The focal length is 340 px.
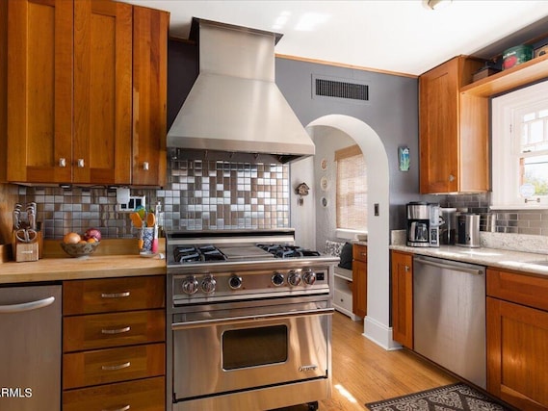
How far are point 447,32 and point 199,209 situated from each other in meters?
2.17

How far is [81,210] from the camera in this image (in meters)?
2.24

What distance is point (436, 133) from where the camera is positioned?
298cm

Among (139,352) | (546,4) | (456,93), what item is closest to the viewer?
(139,352)

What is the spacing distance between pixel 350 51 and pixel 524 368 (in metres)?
2.40

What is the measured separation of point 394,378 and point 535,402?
2.76ft

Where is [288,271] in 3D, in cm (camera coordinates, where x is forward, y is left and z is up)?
(195, -8, -38)

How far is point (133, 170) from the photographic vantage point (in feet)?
6.70

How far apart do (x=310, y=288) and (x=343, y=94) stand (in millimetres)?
1743

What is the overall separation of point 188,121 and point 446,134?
217 centimetres

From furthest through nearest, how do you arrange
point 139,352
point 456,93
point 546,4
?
1. point 456,93
2. point 546,4
3. point 139,352

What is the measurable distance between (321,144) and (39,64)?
404 centimetres

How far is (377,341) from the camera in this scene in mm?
3100

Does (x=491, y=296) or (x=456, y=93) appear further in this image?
(x=456, y=93)

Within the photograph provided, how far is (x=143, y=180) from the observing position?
2.07 m

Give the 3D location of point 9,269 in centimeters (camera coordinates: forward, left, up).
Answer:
(164, 130, -32)

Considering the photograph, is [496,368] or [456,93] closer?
[496,368]

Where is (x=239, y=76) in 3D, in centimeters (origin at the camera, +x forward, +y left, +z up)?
(230, 24, 89)

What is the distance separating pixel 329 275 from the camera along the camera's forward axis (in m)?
2.06

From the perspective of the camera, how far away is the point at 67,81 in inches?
75.4

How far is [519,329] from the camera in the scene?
1.94 meters

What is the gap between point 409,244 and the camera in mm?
2948

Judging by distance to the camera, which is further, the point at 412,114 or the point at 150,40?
the point at 412,114
